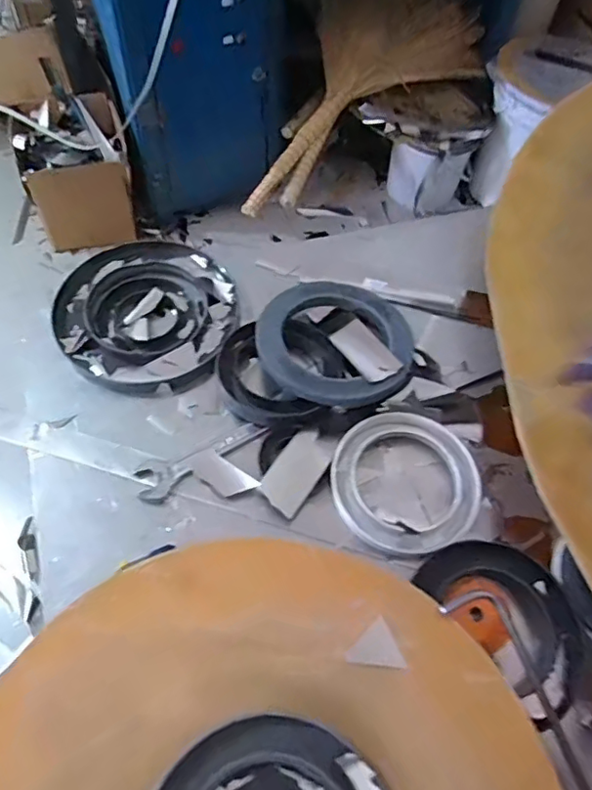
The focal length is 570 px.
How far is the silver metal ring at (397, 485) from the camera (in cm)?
52.2
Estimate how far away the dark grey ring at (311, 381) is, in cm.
56.9
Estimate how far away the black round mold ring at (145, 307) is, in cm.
60.9
